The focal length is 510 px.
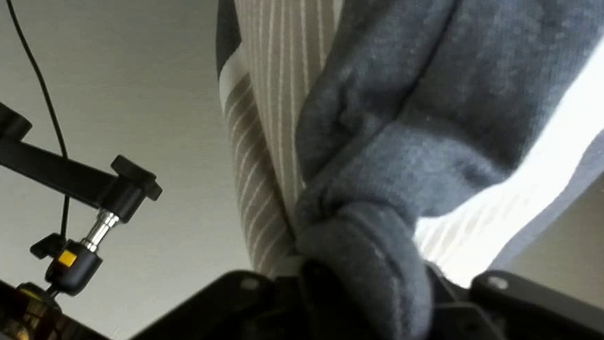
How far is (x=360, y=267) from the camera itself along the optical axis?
11.0 cm

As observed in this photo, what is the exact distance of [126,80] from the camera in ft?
2.907

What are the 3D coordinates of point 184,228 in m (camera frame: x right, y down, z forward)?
(-0.196, 0.098, 0.829)

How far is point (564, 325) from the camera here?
110 millimetres

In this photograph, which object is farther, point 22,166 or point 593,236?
point 593,236

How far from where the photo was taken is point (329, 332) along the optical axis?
96mm

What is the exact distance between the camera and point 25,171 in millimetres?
426

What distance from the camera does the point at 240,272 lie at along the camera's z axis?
0.120 meters

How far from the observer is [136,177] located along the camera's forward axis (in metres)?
0.348

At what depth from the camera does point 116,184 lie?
13.60 inches

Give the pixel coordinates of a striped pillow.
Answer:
(281,35)

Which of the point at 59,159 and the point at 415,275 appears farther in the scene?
the point at 59,159

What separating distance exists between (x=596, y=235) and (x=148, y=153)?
781 mm

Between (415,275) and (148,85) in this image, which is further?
(148,85)

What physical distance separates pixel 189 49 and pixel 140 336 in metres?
0.872

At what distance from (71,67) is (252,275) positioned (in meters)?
0.882

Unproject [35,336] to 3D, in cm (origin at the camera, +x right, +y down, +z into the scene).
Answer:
(-15.8, 9.9, 28.4)

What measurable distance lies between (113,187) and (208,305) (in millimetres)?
264
